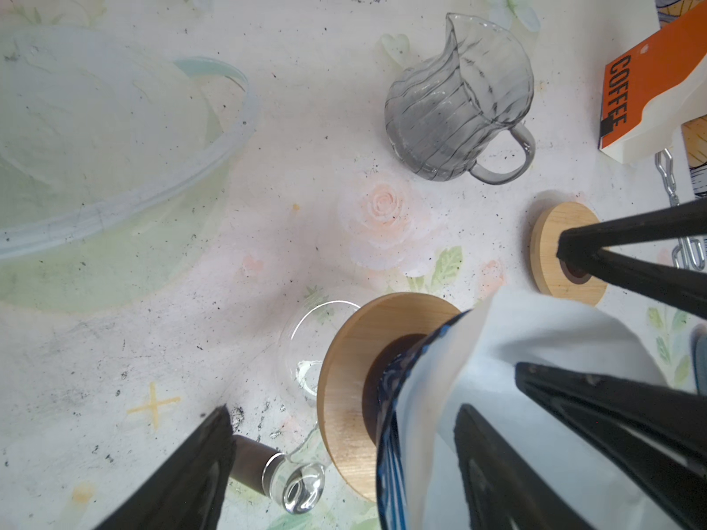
Need depth of the spot at (438, 267) from the camera. Report lengths in millimeters.
Answer:
313
Who's farther from the camera here, the spot at (331, 377) or the spot at (682, 160)?
Answer:
spot at (682, 160)
Who is nearer to the camera, the spot at (536, 58) or the spot at (168, 60)?
Answer:
spot at (168, 60)
What is the distance between the camera and the spot at (141, 211)? Report lengths in millimeters.
Answer:
220
The spot at (149, 397) — depth? Report lengths in millimeters.
Answer:
218
In the actual world, the spot at (536, 58) is how far from the spot at (149, 397)? Report lengths in millimeters.
Answer:
539
What's the distance between the spot at (331, 377) and the spot at (168, 60)? Report lengths in millimeters.
Answer:
260
